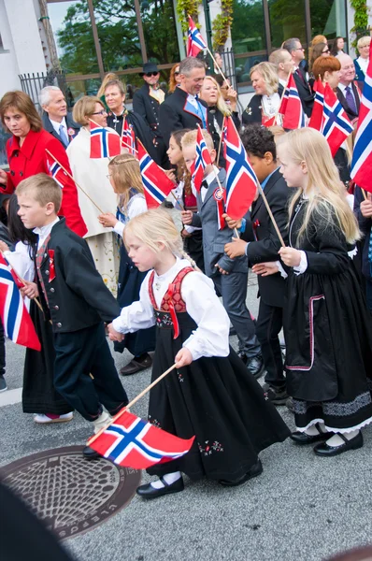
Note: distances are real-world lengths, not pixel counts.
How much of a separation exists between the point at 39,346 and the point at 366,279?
7.84ft

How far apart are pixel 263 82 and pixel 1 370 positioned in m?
4.17

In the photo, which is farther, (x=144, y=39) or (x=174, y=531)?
(x=144, y=39)

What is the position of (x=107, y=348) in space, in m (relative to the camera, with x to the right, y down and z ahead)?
(-0.52, 0.45, 3.97)

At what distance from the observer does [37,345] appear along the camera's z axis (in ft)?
13.1

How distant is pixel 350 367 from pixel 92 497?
5.12 feet

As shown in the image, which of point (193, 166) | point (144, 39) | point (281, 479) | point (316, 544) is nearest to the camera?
point (316, 544)

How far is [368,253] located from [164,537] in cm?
239

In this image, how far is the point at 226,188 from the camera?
371 cm

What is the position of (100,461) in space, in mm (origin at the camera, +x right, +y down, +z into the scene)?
(-521, 1101, 3662)

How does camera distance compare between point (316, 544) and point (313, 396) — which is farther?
point (313, 396)

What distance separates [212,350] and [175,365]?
20 cm

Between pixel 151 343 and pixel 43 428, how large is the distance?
1.13 meters

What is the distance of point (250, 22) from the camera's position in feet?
50.3

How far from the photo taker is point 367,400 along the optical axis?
3279 mm

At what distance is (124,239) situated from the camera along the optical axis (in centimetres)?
313

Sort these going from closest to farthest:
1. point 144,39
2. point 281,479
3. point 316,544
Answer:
point 316,544 < point 281,479 < point 144,39

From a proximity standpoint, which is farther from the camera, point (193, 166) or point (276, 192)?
point (193, 166)

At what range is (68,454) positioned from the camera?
12.4 ft

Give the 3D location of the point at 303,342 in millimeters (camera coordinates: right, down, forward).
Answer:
(635, 336, 3256)

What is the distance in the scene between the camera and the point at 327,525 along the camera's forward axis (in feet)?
9.00

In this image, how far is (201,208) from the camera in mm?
4566

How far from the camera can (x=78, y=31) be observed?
14438 millimetres
